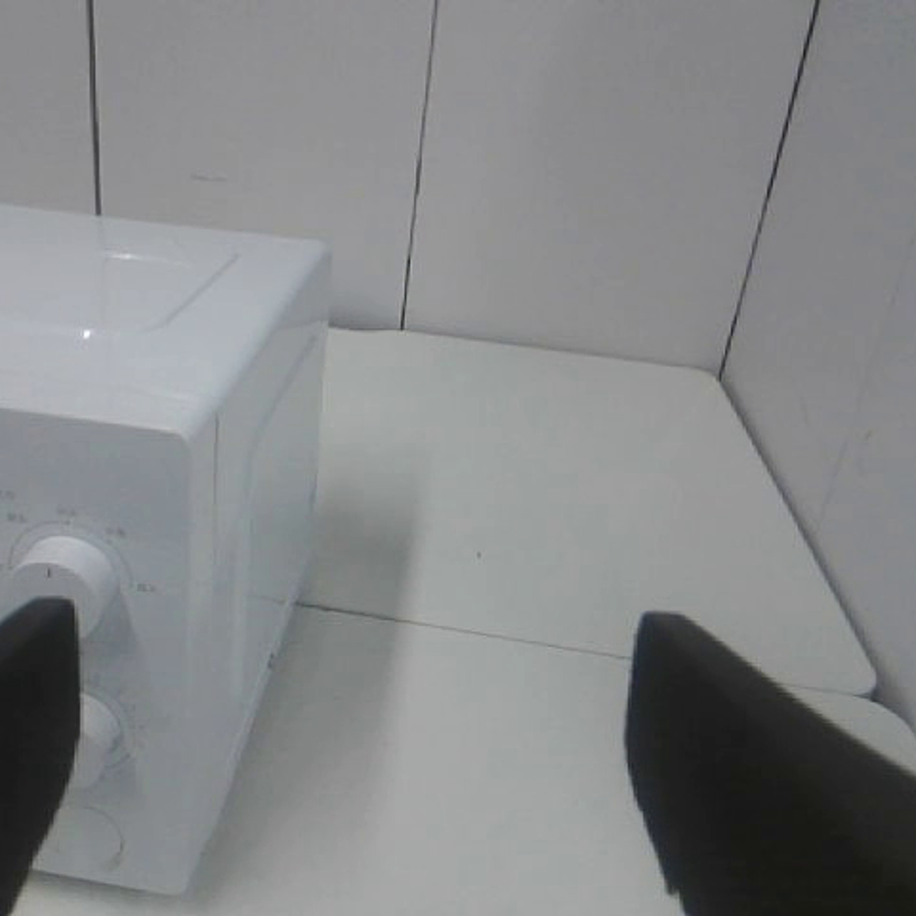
Give the along-axis distance from the fingertip plane to the round button near (62, 567).
A. 14.3 cm
B. 21.1 cm
Answer: B.
How far to go forward till I'm level with the microwave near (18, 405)?
A. 22.8 cm
B. 43.0 cm
Answer: A.
Which way to the round button near (62, 567) from the tool tip, left or right?
A. left
B. right
Answer: A.
right of the claw: the microwave?
A. No
B. Yes
Answer: A.
